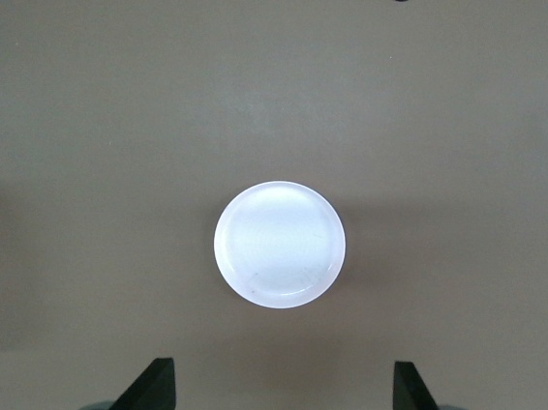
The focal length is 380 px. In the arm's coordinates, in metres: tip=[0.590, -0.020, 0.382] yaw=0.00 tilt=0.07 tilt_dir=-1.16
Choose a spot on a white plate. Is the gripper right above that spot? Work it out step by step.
White plate: at (278, 242)
Where the gripper would land: (294, 228)
Error right in the image ≈ -0.024 m
Error up in the image ≈ -0.020 m
Image right, in the arm's axes = (cos(yaw), sin(yaw)) = (cos(0.00), sin(0.00)) = (1.000, 0.000)
Image up, in the arm's axes = (-sin(yaw), cos(yaw)) = (0.000, 1.000)
Move = error right × image right + error up × image up = -0.024 × (1.000, 0.000) + (-0.020) × (0.000, 1.000) = (-0.024, -0.020) m
New position = tip + move = (0.590, -0.020) + (-0.024, -0.020) = (0.566, -0.040) m
Length of the move = √((-0.024)² + (-0.020)²) = 0.031 m
Lined up (within 0.02 m)? 0.031 ≥ 0.02, so no
